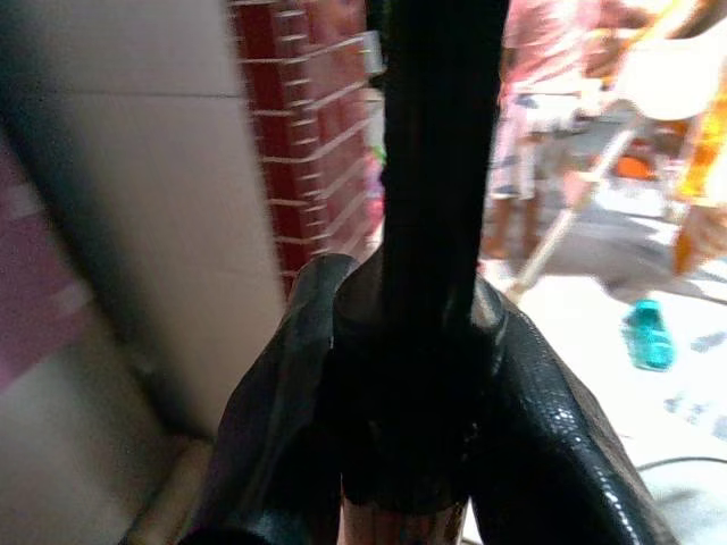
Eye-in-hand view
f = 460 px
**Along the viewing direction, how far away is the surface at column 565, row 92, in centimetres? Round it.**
111 centimetres

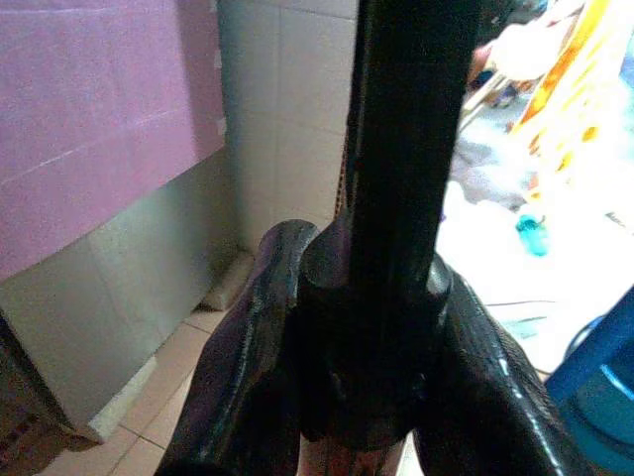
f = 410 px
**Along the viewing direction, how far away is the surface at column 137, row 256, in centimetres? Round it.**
73 centimetres

